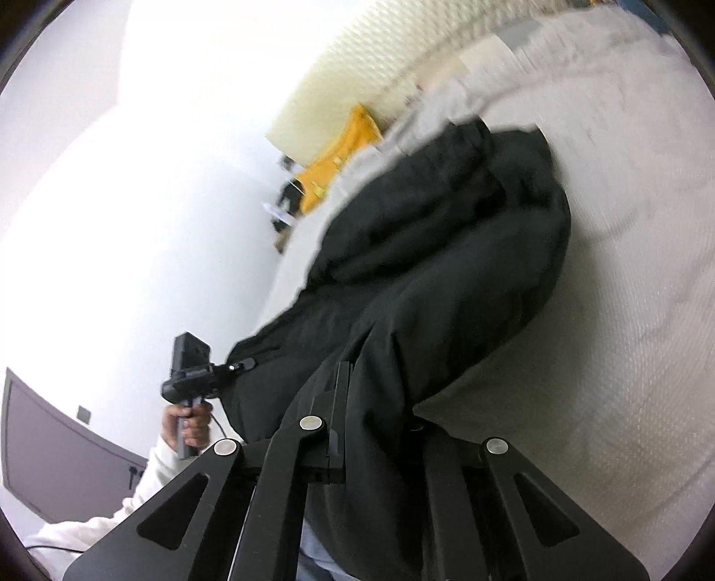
What's the distance from my viewpoint to the spot at (167, 168)? Reply in plain English.
The spot at (167, 168) has a depth from the camera of 1.42 metres.
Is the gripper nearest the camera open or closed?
It looks partly open, with its two jaws apart.
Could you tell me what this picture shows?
A wide-angle view shows black clothing stretched over a pale quilted bed, with a gripper in the foreground and a hand holding another black device at the left.
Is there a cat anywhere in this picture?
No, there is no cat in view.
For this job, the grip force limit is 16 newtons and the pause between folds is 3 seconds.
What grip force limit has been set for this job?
16 newtons
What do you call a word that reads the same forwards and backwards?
A palindrome
